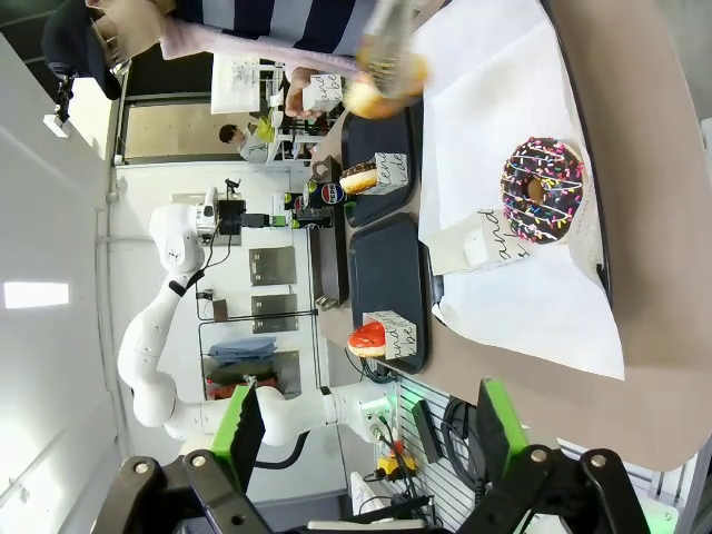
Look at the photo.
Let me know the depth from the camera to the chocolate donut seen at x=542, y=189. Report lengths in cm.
30.8

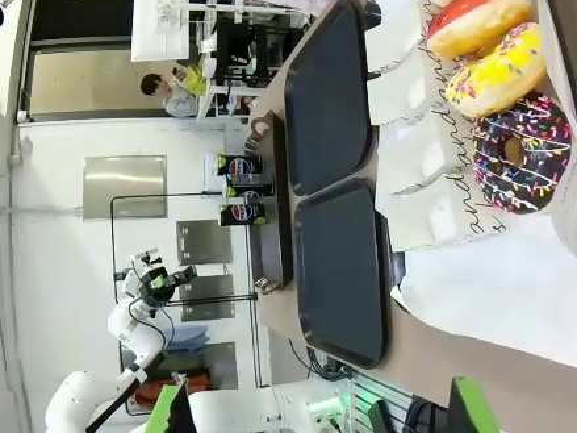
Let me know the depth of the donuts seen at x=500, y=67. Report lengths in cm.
29.6

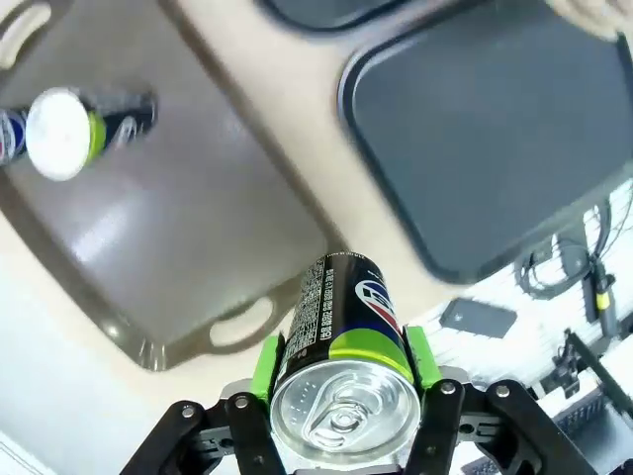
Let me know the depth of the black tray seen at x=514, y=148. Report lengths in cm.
30.7

